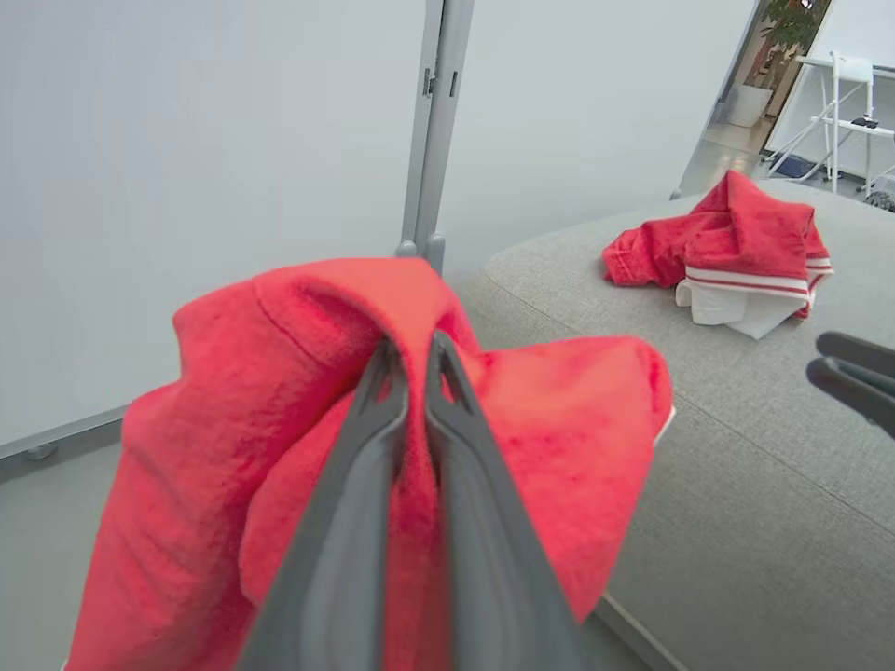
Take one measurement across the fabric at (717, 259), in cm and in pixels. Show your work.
True size ≈ 12.0 cm
Edge pixels: (692, 314), (754, 184)
Apparent size = √((754 − 692)² + (314 − 184)²) = 144 px
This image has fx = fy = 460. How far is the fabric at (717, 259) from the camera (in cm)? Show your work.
Distance from the camera = focal length × true size ÷ apparent size = 460 × 12.0 ÷ 144 = 38.3 cm
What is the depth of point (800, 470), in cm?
31.4
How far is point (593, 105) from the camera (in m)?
0.896
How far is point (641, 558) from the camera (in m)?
0.387
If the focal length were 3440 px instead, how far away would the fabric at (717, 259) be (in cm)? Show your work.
Distance from the camera = focal length × true size ÷ apparent size = 3440 × 12.0 ÷ 144 = 286.7 cm
